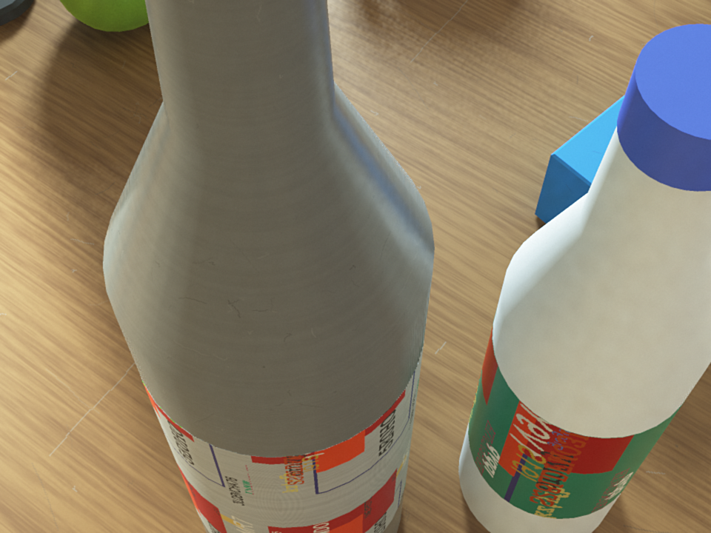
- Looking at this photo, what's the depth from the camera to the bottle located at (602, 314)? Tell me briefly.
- Somewhere near 10.0 inches.
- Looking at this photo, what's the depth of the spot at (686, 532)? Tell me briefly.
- Somewhere near 15.5 inches.
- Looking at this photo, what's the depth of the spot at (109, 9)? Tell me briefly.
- Somewhere near 19.2 inches.
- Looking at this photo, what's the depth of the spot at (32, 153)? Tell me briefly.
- Somewhere near 19.0 inches.
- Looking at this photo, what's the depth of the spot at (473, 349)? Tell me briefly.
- Somewhere near 17.0 inches.
